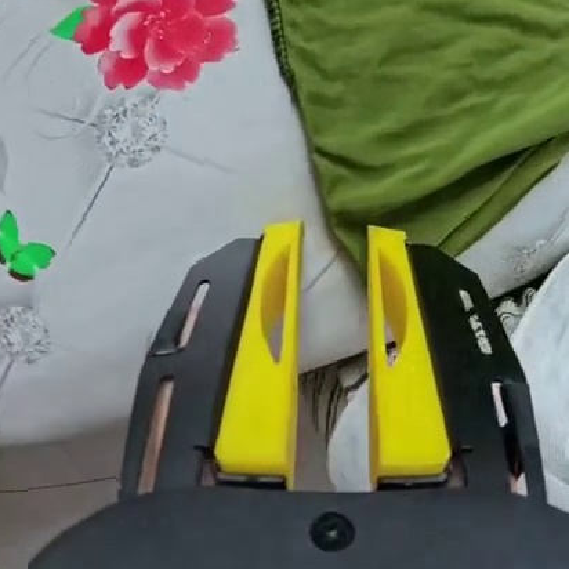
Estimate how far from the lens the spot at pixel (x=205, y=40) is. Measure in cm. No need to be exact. 15 cm
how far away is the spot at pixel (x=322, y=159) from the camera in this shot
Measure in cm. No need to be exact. 17 cm
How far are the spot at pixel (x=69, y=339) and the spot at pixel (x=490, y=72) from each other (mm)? 254 mm
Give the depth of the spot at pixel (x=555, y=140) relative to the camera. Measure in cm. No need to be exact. 17 cm
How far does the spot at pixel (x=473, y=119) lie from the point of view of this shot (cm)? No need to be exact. 17 cm
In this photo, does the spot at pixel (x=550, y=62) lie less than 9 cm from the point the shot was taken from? no
